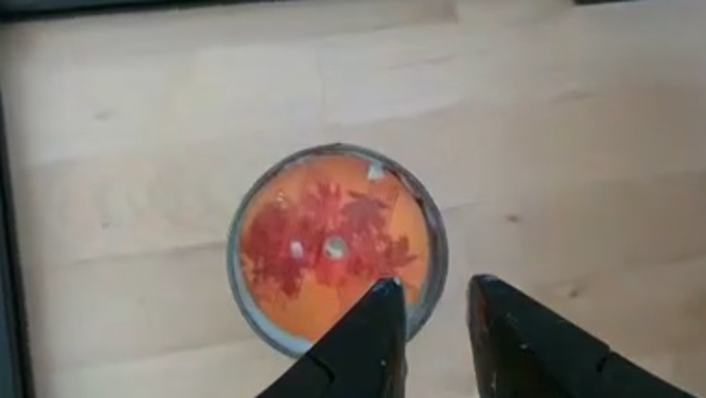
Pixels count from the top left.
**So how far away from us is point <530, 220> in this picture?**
30.8 centimetres.

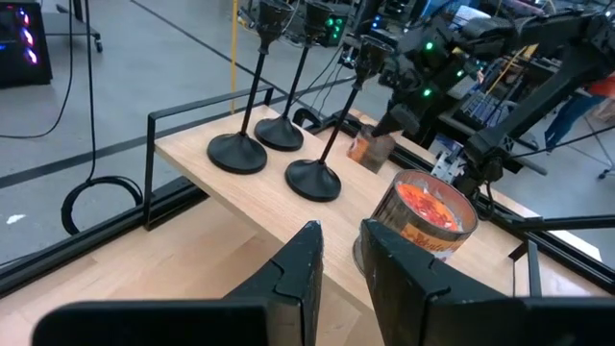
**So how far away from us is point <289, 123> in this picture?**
41.0 centimetres.

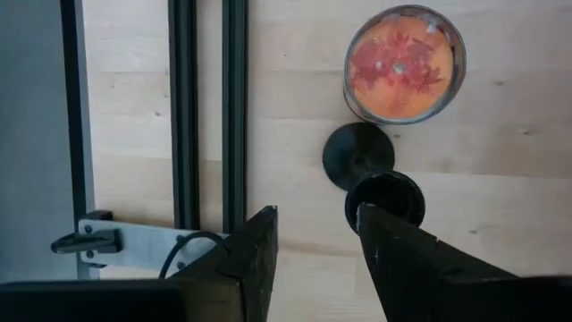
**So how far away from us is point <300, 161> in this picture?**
29.7 centimetres.

